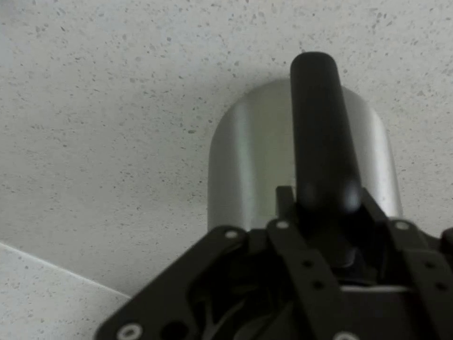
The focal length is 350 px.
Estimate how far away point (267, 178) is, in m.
0.197
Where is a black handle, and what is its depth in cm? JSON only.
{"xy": [328, 182], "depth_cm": 14.1}
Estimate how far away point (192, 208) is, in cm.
38.4
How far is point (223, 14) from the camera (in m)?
0.245
